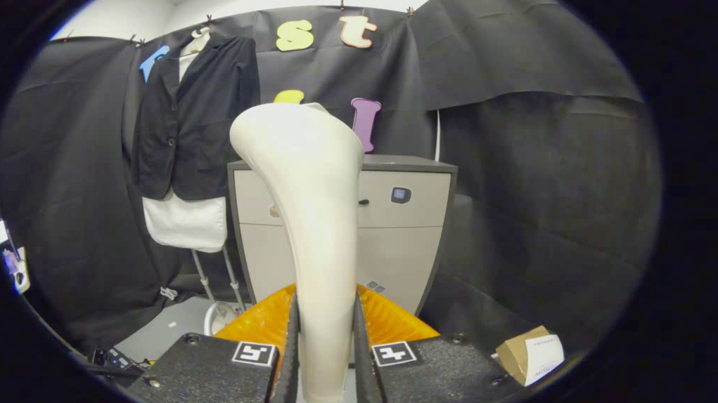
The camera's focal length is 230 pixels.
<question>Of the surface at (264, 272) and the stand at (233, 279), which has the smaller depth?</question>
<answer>the surface at (264, 272)</answer>
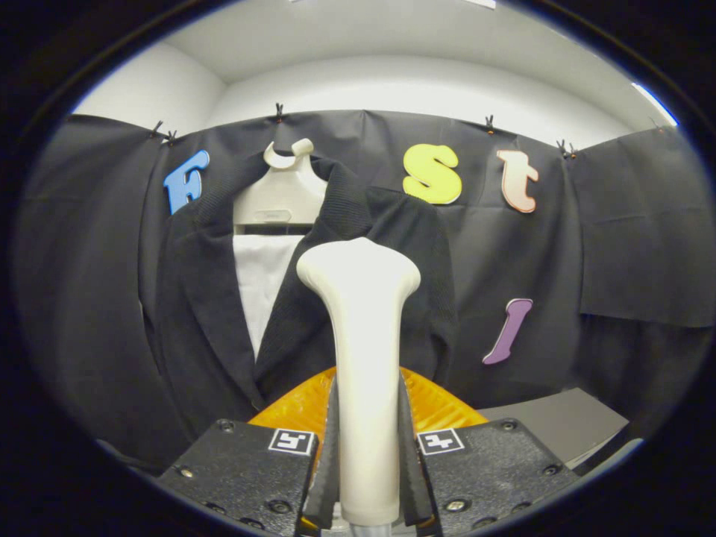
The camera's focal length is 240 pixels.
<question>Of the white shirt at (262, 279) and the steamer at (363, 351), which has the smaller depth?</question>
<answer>the steamer</answer>
